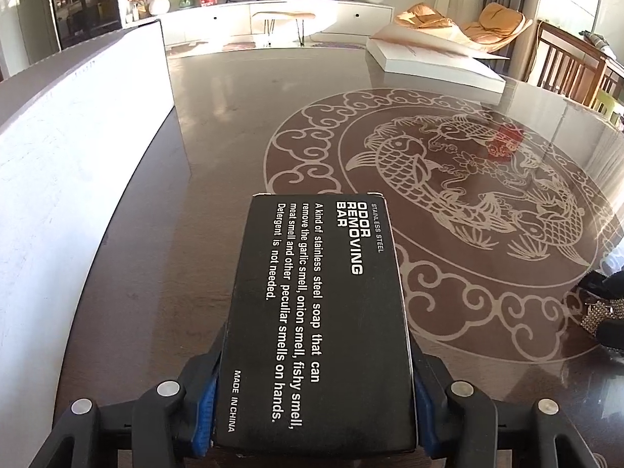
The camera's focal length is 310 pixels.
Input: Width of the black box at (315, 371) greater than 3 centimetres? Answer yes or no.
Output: yes
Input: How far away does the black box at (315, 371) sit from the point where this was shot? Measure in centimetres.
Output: 8.1 centimetres
